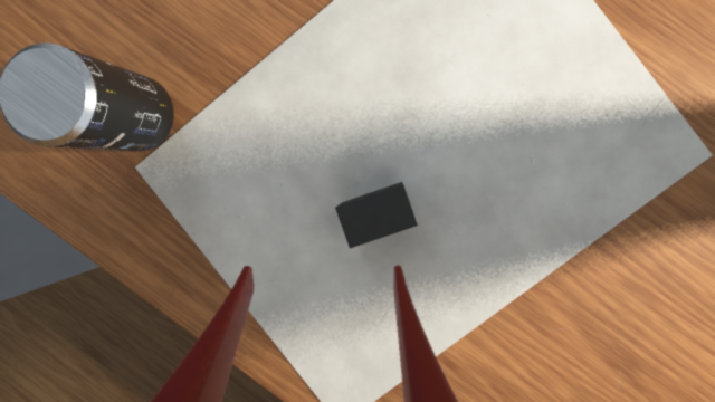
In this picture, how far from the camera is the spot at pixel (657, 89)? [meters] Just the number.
0.399

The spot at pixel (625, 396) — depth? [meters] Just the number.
0.422

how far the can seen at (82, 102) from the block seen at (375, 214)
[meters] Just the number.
0.211

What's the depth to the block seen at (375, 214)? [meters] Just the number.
0.369

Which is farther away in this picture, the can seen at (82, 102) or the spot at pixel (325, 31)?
spot at pixel (325, 31)

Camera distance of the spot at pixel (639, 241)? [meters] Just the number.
0.412

